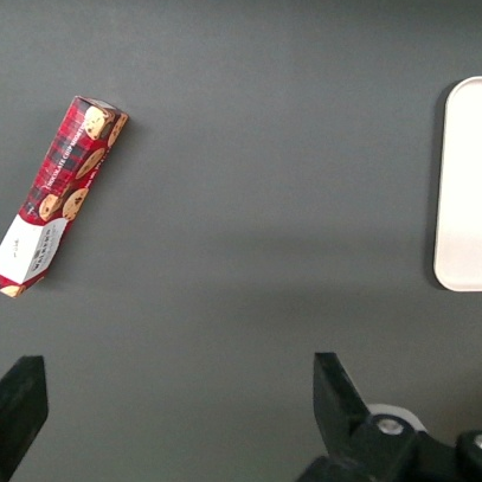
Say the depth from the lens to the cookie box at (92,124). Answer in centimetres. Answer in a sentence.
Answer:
The distance from the camera to the cookie box at (92,124) is 44.3 centimetres.
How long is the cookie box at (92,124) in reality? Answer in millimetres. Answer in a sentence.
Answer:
Measured end to end, the cookie box at (92,124) is approximately 226 millimetres.
